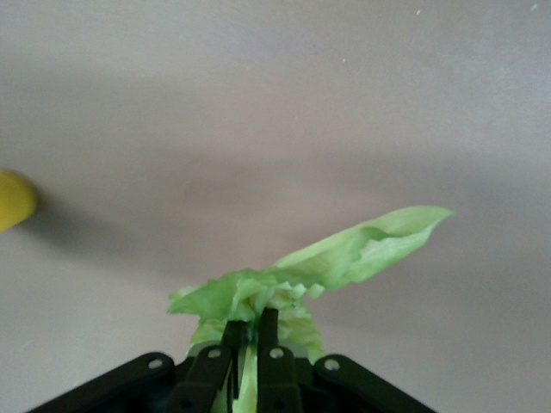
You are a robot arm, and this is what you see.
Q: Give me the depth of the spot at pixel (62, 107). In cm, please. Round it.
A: 26
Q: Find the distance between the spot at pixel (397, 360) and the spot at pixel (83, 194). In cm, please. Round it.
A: 33
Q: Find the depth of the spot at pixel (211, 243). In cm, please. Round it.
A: 29
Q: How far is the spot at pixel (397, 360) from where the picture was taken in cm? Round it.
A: 33
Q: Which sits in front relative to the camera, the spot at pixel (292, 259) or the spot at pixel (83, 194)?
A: spot at pixel (292, 259)
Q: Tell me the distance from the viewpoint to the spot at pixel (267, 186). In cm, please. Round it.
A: 27
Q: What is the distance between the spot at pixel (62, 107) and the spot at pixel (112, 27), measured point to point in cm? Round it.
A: 7
